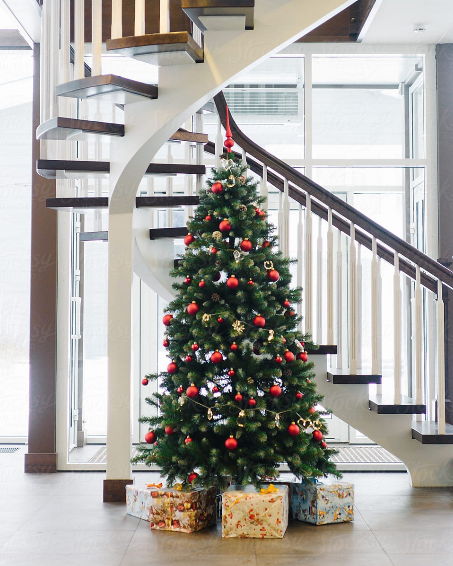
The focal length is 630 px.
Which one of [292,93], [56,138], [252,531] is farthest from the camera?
[292,93]

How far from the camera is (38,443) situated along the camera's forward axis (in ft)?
14.0

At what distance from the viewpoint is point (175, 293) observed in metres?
3.91

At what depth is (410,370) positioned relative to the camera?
4.51 metres

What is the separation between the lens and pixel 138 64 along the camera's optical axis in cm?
461

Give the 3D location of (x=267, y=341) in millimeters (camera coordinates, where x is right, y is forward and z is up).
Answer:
(199, 3017, -283)

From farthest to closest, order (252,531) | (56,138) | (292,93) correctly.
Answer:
(292,93) > (56,138) > (252,531)

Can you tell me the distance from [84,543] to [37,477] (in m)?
1.44

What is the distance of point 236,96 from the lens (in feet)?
15.3

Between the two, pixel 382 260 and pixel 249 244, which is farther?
pixel 382 260

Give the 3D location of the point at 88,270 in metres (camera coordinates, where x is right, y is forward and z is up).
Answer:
(-1.00, 4.58, 0.09)

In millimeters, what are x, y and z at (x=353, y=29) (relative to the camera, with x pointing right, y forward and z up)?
(900, 4407, 1791)

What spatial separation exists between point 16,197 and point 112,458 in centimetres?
246

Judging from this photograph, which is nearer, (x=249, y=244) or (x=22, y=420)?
(x=249, y=244)

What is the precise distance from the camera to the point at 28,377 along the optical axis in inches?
187

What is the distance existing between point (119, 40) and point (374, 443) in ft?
10.9

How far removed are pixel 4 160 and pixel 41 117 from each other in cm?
161

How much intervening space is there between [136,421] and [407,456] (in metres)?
1.93

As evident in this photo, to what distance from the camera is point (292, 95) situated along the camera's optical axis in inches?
180

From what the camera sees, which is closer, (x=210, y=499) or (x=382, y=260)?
(x=210, y=499)

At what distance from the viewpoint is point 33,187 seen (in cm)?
437

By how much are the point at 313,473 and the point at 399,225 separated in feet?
7.60

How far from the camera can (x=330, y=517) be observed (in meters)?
3.03
